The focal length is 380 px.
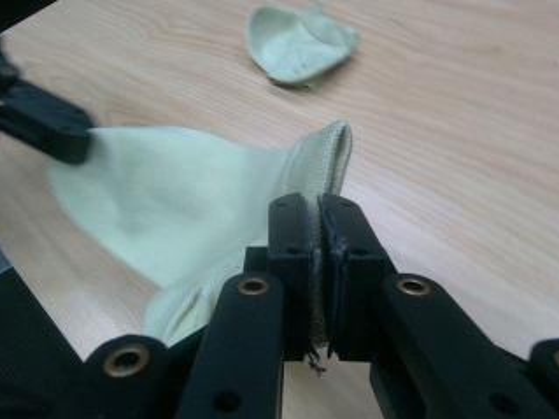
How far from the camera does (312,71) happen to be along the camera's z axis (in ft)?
0.94

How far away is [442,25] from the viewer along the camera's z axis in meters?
0.32

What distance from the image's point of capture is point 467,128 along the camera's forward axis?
10.03 inches

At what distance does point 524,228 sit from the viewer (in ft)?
0.68

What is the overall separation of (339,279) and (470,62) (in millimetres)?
281

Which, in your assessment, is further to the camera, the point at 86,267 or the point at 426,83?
the point at 426,83

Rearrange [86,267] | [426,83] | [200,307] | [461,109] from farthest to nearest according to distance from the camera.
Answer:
[426,83]
[461,109]
[86,267]
[200,307]

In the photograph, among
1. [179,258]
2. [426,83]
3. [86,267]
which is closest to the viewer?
[179,258]

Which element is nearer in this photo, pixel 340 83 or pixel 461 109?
pixel 461 109

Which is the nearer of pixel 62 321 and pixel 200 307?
pixel 200 307

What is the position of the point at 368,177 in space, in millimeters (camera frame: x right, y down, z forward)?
(56, -20, 243)

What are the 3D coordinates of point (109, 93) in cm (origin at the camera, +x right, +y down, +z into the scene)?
(-15.2, -10.3, 33.6)

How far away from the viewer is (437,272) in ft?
0.66

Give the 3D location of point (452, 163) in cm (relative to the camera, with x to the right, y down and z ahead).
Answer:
(10.9, -2.9, 24.0)

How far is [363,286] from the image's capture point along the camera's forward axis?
0.08 metres

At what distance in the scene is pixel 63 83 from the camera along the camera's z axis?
0.36 m

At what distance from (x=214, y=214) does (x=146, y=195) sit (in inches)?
1.50

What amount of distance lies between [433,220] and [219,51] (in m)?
0.24

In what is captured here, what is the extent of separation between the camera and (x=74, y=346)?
205mm

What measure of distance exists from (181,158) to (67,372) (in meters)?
0.18

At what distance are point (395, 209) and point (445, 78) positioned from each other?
0.13 metres

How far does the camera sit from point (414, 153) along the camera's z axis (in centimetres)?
24.9

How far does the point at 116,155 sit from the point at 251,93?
145mm
